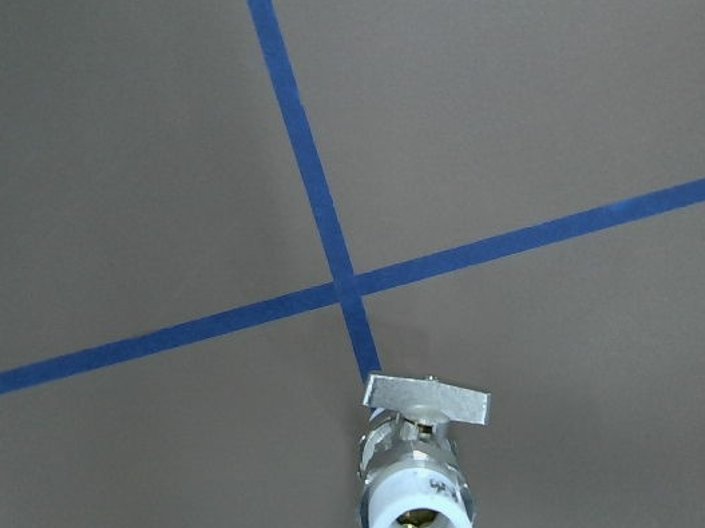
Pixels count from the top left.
Of point x=618, y=194 and the PPR valve at x=415, y=488, the one farther from the camera is point x=618, y=194.
distance from the PPR valve at x=415, y=488 to point x=640, y=243 is roughly 15.5 centimeters
Point x=640, y=243 lies at roughly 27.2 centimeters from the camera.
